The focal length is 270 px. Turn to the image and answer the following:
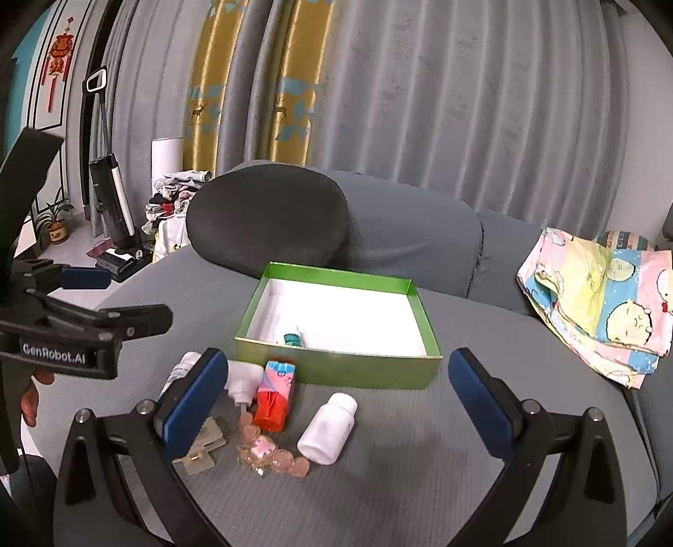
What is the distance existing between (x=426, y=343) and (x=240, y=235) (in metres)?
0.422

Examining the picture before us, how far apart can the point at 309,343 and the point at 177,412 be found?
34.6 cm

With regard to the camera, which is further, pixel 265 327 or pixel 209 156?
pixel 209 156

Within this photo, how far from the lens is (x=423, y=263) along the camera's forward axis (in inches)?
25.68

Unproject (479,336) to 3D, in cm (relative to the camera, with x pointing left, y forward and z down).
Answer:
(-29.6, 48.1, 13.1)

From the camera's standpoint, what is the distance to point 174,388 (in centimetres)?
7.2

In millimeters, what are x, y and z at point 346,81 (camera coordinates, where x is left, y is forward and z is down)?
(-35, 854, -767)

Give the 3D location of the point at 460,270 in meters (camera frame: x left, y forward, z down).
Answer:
(-0.325, 0.640, -0.009)

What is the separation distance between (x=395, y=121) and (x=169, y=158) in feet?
3.267

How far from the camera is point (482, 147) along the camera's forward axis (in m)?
0.883

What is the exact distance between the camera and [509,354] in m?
0.437

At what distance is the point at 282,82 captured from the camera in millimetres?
859

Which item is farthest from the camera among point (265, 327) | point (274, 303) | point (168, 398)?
point (274, 303)

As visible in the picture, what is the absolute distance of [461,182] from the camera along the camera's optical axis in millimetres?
951

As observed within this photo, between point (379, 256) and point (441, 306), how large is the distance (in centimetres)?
20.0

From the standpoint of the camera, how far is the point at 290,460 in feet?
0.708

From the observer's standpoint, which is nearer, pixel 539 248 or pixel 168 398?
pixel 168 398

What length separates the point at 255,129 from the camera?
0.949 m

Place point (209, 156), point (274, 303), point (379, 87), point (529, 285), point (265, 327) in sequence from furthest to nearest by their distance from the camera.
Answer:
point (209, 156)
point (379, 87)
point (529, 285)
point (274, 303)
point (265, 327)

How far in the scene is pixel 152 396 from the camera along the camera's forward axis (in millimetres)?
261

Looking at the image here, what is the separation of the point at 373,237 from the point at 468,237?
0.834ft

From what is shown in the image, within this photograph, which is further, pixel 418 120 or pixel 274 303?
pixel 418 120

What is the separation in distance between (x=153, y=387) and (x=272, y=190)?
0.479 meters
